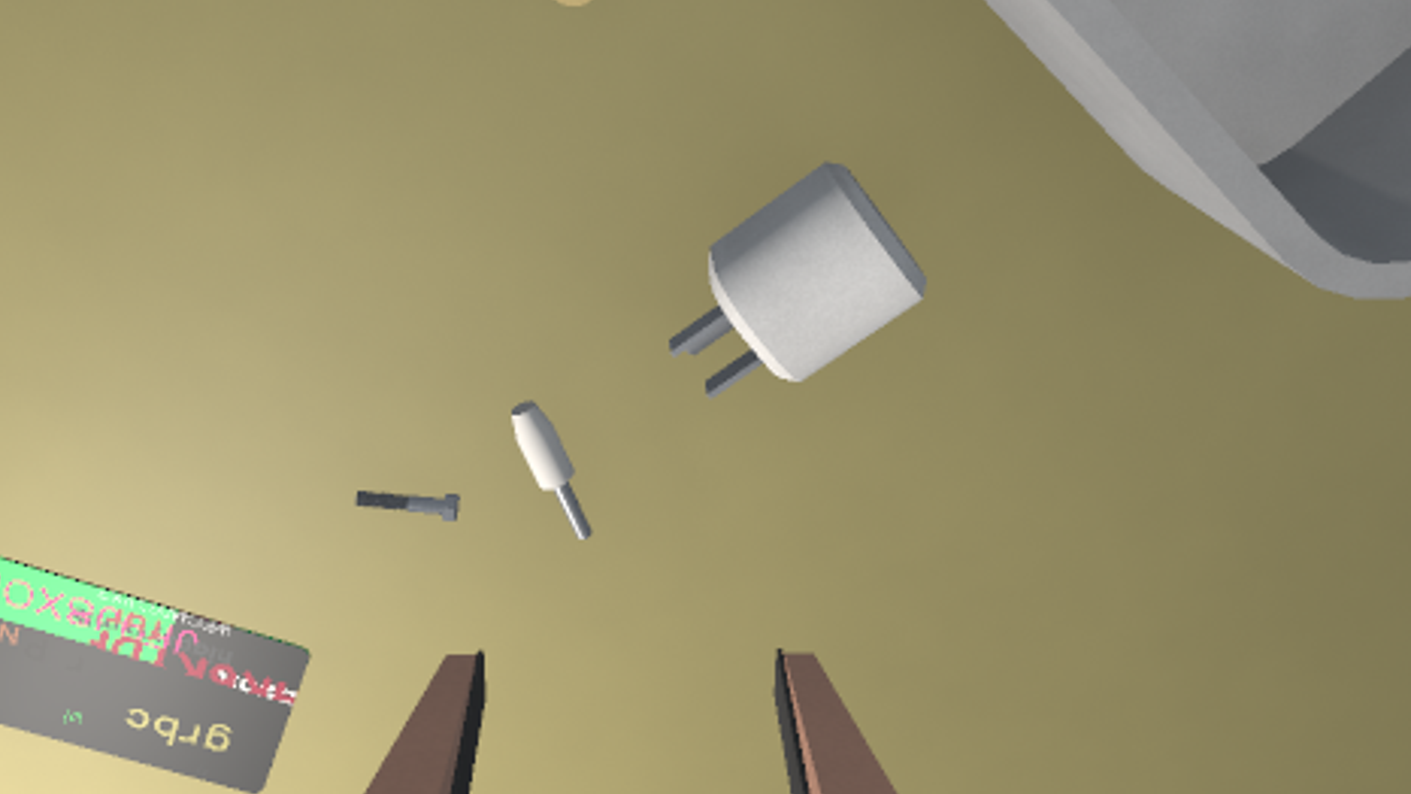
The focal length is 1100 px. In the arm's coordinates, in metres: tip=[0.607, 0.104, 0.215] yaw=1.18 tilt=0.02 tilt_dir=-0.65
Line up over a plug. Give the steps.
Plug: pixel (803, 280)
Spot straight below the gripper: (633, 287)
Gap right in the image ~ 0.033 m
Gap up in the image ~ 0.016 m
Image right, in the arm's axes = (cos(yaw), sin(yaw)) = (cos(1.18), sin(1.18)) = (0.381, 0.925)
Image up, in the arm's axes = (-sin(yaw), cos(yaw)) = (-0.925, 0.381)
Move = gap right * image right + gap up * image up = 0.033 * (0.381, 0.925) + 0.016 * (-0.925, 0.381) = (-0.002, 0.037) m
New position = tip + move = (0.607, 0.104) + (-0.002, 0.037) = (0.605, 0.141) m
Length of the move = sqrt((-0.002)**2 + 0.037**2) = 0.037 m
Lined up already (within 0.02 m)? 0.037 >= 0.02, so no
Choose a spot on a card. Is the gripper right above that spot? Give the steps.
Card: pixel (122, 674)
Spot straight below the gripper: (633, 287)
Gap right in the image ~ -0.134 m
Gap up in the image ~ -0.110 m
Image right, in the arm's axes = (cos(yaw), sin(yaw)) = (cos(1.18), sin(1.18)) = (0.381, 0.925)
Image up, in the arm's axes = (-sin(yaw), cos(yaw)) = (-0.925, 0.381)
Move = gap right * image right + gap up * image up = -0.134 * (0.381, 0.925) + (-0.110) * (-0.925, 0.381) = (0.051, -0.166) m
New position = tip + move = (0.607, 0.104) + (0.051, -0.166) = (0.658, -0.062) m
Length of the move = sqrt(0.051**2 + (-0.166)**2) = 0.174 m
Lined up (within 0.02 m)? 0.174 >= 0.02, so no
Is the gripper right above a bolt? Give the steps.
Bolt: pixel (413, 504)
Spot straight below the gripper: (633, 287)
Gap right in the image ~ -0.053 m
Gap up in the image ~ -0.054 m
Image right, in the arm's axes = (cos(yaw), sin(yaw)) = (cos(1.18), sin(1.18)) = (0.381, 0.925)
Image up, in the arm's axes = (-sin(yaw), cos(yaw)) = (-0.925, 0.381)
Move = gap right * image right + gap up * image up = -0.053 * (0.381, 0.925) + (-0.054) * (-0.925, 0.381) = (0.030, -0.070) m
New position = tip + move = (0.607, 0.104) + (0.030, -0.070) = (0.637, 0.034) m
Length of the move = sqrt(0.030**2 + (-0.070)**2) = 0.076 m
Lined up (within 0.02 m)? 0.076 >= 0.02, so no
